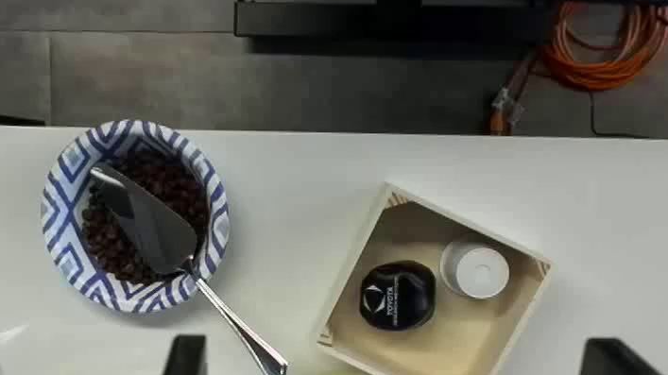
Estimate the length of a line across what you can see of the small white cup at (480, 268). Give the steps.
Physical size ≈ 5.0 cm
Edge pixels: (440, 268), (508, 268)
Apparent size = 508 − 440 = 68 px
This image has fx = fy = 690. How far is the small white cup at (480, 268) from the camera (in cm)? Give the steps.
Distance = focal length × physical size ÷ apparent size = 690 × 5.0 ÷ 68 = 50.7 cm
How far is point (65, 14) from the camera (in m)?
1.45
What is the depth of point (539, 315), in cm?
55.5
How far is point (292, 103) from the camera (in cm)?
141.9
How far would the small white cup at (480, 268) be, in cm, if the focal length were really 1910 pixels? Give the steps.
Distance = focal length × physical size ÷ apparent size = 1910 × 5.0 ÷ 68 = 140.4 cm
